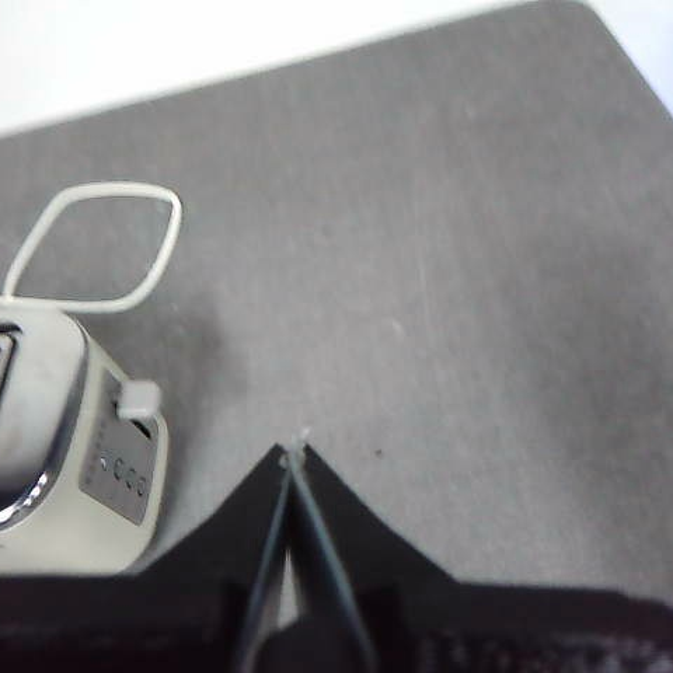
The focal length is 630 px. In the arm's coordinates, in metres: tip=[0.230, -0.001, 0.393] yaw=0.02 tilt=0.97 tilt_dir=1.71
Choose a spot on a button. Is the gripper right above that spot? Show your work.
Button: pixel (139, 398)
Where the gripper would land: (390, 669)
Gap right in the image ≈ -0.150 m
Gap up in the image ≈ 0.148 m
Image right, in the arm's axes = (cos(yaw), sin(yaw)) = (cos(0.02), sin(0.02)) = (1.000, 0.020)
Image up, in the arm's axes = (-sin(yaw), cos(yaw)) = (-0.020, 1.000)
Move = gap right × image right + gap up × image up = -0.150 × (1.000, 0.020) + 0.148 × (-0.020, 1.000) = (-0.153, 0.145) m
Target = tip + move = (0.230, -0.001) + (-0.153, 0.145) = (0.077, 0.144) m
Length of the move = √((-0.153)² + 0.145²) = 0.211 m
Lined up (within 0.02 m)? 0.211 ≥ 0.02, so no
